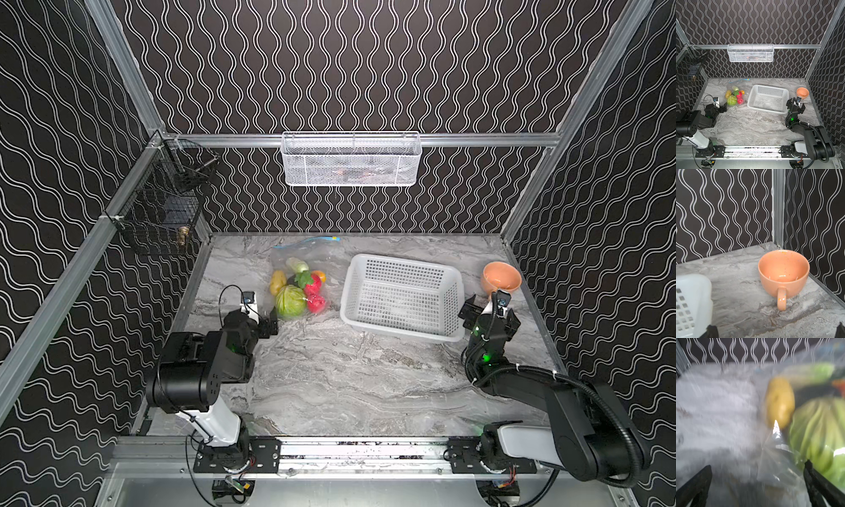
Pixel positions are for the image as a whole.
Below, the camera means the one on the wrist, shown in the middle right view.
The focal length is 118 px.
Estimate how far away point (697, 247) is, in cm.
43.7
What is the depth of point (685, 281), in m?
0.187
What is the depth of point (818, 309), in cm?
26.8
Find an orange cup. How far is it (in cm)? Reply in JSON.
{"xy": [783, 270], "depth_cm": 33.0}
